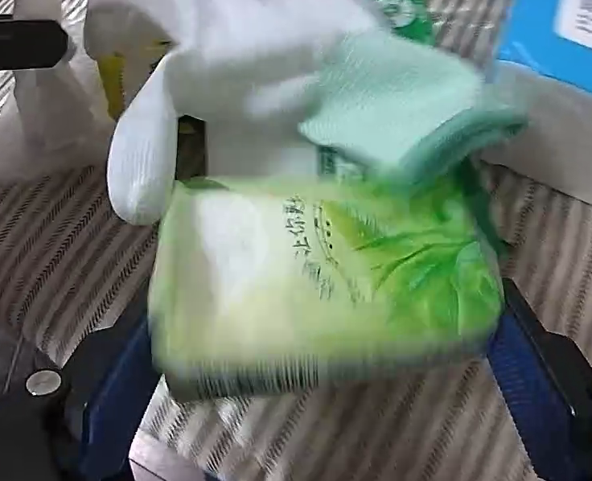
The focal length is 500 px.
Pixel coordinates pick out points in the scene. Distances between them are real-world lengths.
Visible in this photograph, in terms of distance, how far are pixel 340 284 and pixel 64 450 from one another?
0.064m

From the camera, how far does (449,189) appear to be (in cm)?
11.4

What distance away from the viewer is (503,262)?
6.83 inches

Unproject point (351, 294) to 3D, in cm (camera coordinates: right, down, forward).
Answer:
(1.2, 1.1, 10.3)

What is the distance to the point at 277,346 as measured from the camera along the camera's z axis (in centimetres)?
9.9

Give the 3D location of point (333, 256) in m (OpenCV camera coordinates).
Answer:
(0.008, 0.004, 0.107)

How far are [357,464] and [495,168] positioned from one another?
12.6 centimetres

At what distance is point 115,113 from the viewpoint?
198 millimetres

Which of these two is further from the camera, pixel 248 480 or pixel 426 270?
pixel 248 480

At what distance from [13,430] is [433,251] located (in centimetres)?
9.0

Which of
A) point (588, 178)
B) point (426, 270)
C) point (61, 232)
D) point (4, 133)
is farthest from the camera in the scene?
point (4, 133)

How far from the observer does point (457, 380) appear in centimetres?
15.9

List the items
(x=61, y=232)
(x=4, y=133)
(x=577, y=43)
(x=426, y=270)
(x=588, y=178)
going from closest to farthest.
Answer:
1. (x=426, y=270)
2. (x=577, y=43)
3. (x=588, y=178)
4. (x=61, y=232)
5. (x=4, y=133)

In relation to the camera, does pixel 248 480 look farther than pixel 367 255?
Yes

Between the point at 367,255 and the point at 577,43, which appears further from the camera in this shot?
the point at 577,43

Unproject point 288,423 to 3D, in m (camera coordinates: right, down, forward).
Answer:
(-0.003, 0.061, 0.158)

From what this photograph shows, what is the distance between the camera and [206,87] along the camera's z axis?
0.140 meters

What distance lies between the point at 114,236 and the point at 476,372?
0.145m

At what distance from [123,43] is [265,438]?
0.143 m

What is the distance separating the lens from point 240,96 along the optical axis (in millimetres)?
144

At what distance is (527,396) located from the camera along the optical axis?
0.084 meters

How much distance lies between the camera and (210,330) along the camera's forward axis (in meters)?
0.100

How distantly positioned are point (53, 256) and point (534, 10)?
0.209m
